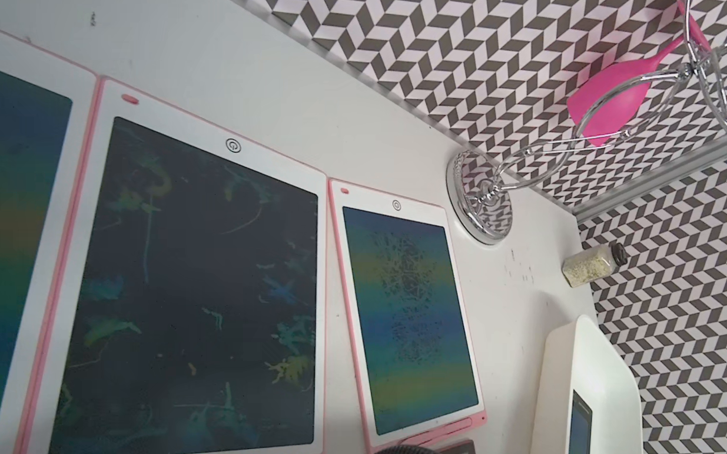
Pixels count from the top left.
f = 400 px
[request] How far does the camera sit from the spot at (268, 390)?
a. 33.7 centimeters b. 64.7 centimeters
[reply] a.
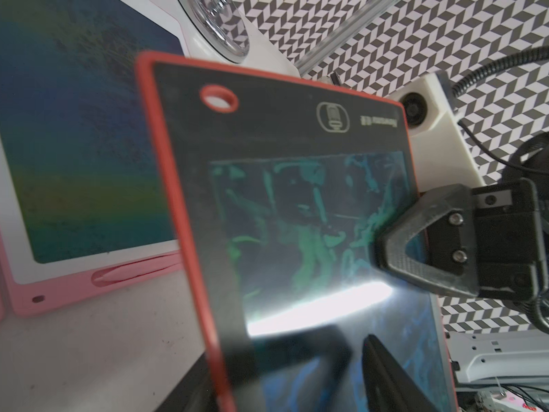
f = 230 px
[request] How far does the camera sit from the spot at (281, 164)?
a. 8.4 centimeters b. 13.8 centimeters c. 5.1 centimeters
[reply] a.
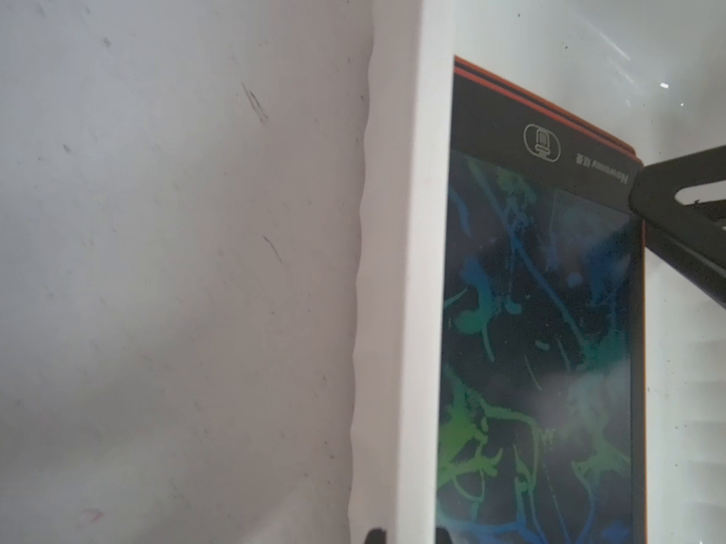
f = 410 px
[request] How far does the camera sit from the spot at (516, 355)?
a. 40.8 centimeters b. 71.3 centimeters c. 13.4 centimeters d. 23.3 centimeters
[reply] c.
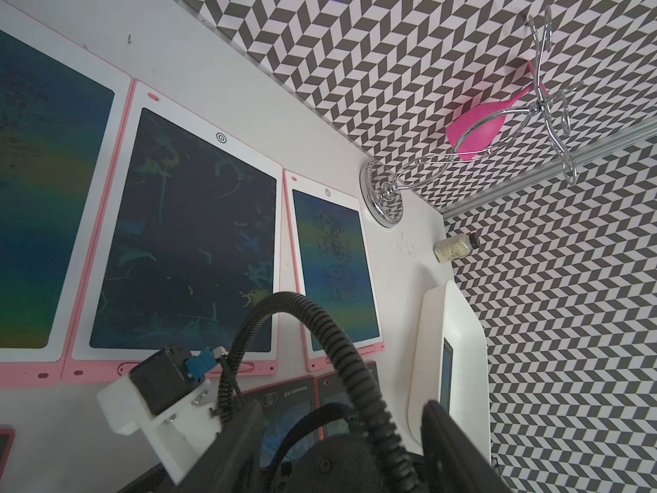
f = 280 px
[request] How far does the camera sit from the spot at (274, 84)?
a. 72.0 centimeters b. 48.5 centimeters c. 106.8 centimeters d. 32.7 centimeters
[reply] b.
